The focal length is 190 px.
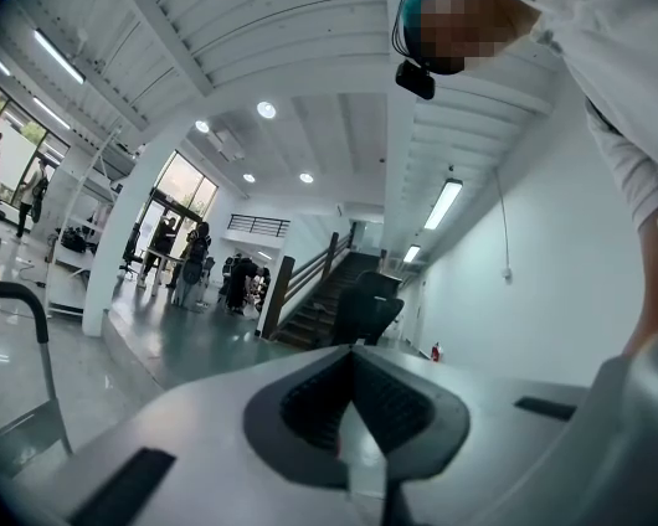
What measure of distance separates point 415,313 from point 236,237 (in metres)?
5.89

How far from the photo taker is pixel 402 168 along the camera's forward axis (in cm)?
184.7

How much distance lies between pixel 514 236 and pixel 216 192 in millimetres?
7519

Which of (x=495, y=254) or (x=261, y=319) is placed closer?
(x=495, y=254)

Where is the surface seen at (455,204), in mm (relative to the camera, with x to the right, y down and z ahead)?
(1844, -874, 2313)

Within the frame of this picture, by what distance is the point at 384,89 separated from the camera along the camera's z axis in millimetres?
1030

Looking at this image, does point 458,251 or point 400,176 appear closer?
point 400,176

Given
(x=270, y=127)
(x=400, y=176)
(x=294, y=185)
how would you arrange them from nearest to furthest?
(x=400, y=176)
(x=270, y=127)
(x=294, y=185)

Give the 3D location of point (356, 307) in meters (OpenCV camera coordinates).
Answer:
(0.188, 0.305, 1.260)

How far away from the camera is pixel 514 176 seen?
1.15m

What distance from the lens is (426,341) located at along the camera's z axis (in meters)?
3.32

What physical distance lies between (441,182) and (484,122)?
1000 mm

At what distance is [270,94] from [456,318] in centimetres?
333.1

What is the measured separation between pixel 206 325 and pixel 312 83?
2.94 meters

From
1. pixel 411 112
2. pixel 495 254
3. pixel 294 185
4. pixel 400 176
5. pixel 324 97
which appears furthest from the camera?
pixel 294 185

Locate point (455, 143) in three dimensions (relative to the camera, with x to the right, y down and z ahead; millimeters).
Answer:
(1237, -1214, 1418)

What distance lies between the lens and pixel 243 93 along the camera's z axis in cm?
128.2

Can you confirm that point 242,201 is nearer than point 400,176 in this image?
No

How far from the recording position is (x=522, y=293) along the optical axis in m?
1.01

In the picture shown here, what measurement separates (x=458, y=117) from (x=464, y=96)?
22.0cm

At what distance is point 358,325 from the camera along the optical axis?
4.267 feet

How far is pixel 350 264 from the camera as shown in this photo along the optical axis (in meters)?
4.88

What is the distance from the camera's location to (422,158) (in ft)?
5.84
